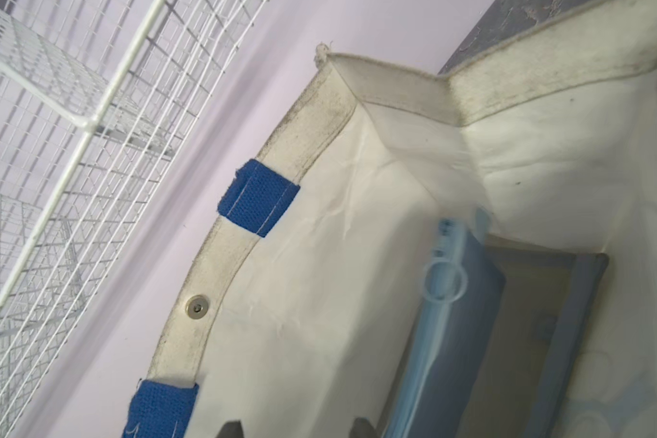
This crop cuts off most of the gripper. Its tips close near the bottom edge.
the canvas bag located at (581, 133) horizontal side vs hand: right
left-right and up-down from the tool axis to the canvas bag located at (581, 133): right 0.113 m / up 0.071 m
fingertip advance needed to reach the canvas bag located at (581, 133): 0.068 m
